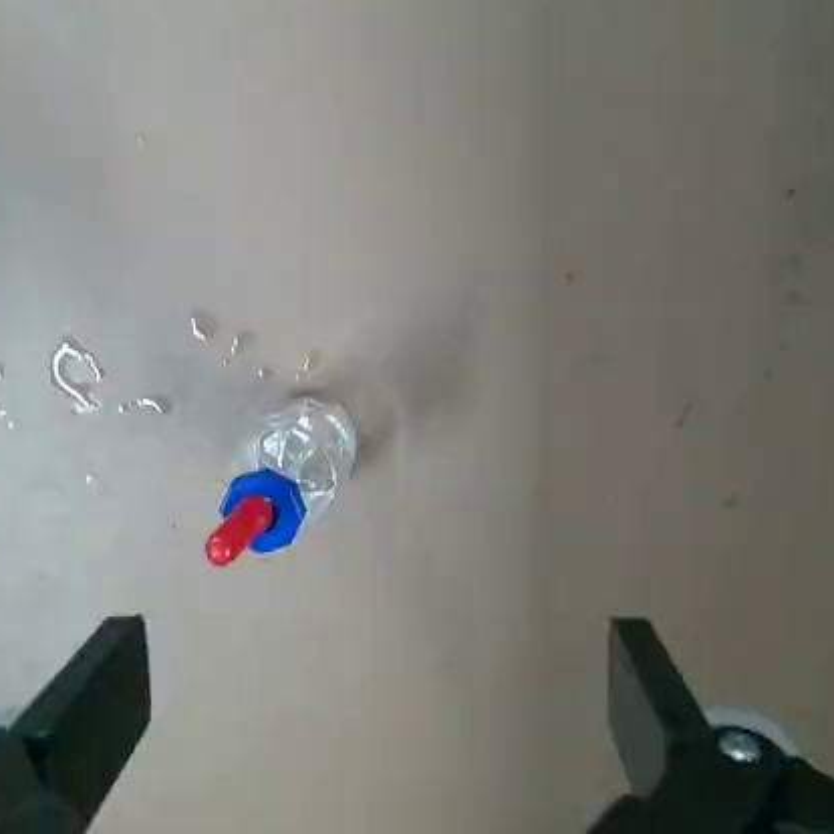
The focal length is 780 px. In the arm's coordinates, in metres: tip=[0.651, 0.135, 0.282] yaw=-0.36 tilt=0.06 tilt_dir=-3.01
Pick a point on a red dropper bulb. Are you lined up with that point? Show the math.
Red dropper bulb: at (248, 520)
Going straight down, the gripper lands at: (439, 381)
Gap right in the picture ≈ -0.075 m
Gap up in the picture ≈ -0.037 m
Picture right, in the arm's axes = (cos(yaw), sin(yaw)) = (cos(-0.36), sin(-0.36)) = (0.936, -0.352)
Picture up, in the arm's axes = (-sin(yaw), cos(yaw)) = (0.352, 0.936)
Move = gap right × picture right + gap up × picture up = -0.075 × (0.936, -0.352) + (-0.037) × (0.352, 0.936) = (-0.083, -0.008) m
Goal = tip + move = (0.651, 0.135) + (-0.083, -0.008) = (0.568, 0.127) m
Distance to move = √((-0.083)² + (-0.008)²) = 0.083 m
Lined up (within 0.02 m)? 0.083 ≥ 0.02, so no
